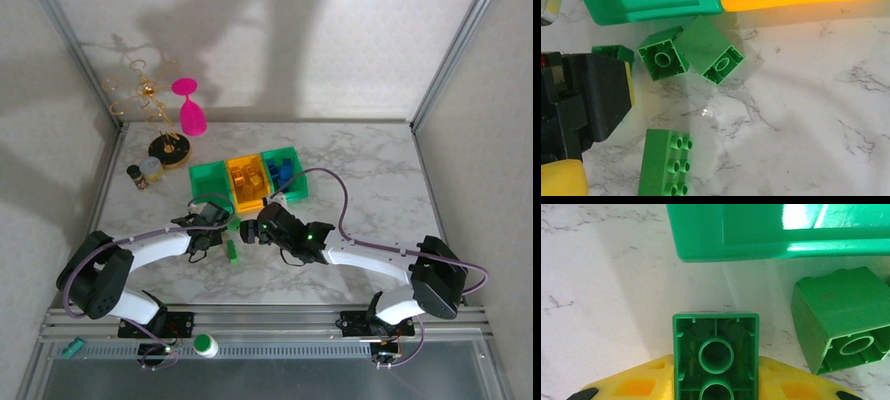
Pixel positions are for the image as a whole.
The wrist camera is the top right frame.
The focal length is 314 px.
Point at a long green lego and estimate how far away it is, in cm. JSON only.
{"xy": [663, 179], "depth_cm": 20.7}
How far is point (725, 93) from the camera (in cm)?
24.5
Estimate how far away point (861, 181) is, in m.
0.196
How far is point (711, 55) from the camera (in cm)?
22.3
